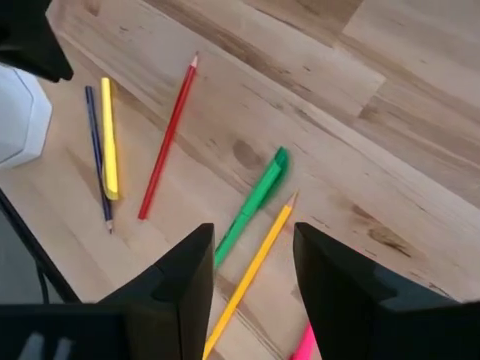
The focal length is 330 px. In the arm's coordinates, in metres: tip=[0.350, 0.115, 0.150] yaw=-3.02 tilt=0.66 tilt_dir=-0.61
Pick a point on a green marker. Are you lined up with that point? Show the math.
Green marker: pixel (253, 204)
Going straight down, the gripper lands at: (346, 218)
Offset right in the picture ≈ -0.070 m
Offset up in the picture ≈ 0.011 m
Picture right, in the arm's axes = (cos(yaw), sin(yaw)) = (cos(-3.02), sin(-3.02)) = (-0.993, -0.121)
Picture up, in the arm's axes = (-sin(yaw), cos(yaw)) = (0.121, -0.993)
Move = offset right * picture right + offset up * picture up = -0.070 * (-0.993, -0.121) + 0.011 * (0.121, -0.993) = (0.071, -0.002) m
New position = tip + move = (0.350, 0.115) + (0.071, -0.002) = (0.421, 0.113) m
Distance to move = sqrt(0.071^2 + (-0.002)^2) = 0.071 m
Lined up (within 0.02 m)? 0.071 >= 0.02, so no
